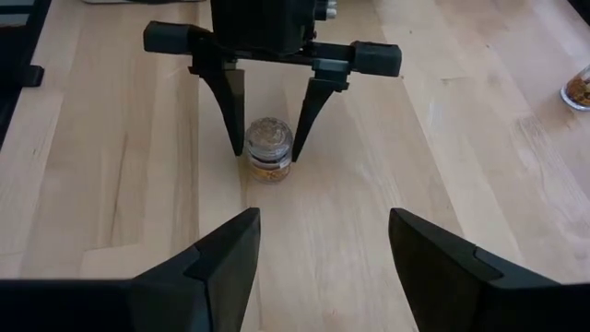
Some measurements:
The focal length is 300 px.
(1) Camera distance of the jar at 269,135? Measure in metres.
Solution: 0.237m.
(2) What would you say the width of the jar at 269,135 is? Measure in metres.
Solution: Something like 0.035m.
